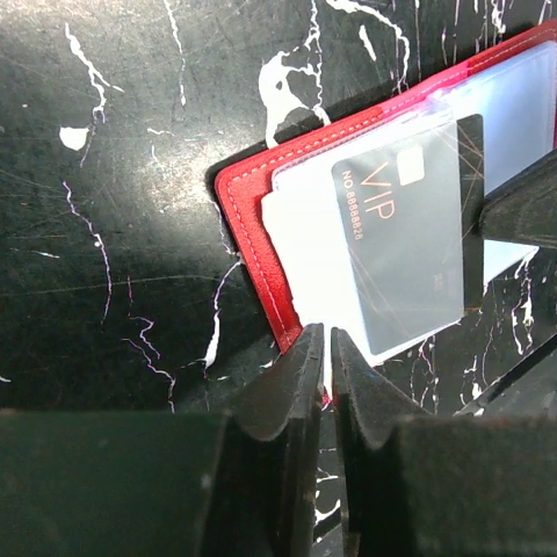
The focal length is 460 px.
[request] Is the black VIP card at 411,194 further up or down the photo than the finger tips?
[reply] The black VIP card at 411,194 is further up in the photo.
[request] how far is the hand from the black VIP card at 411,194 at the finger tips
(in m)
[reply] The fingertips are 0.06 meters from the black VIP card at 411,194.
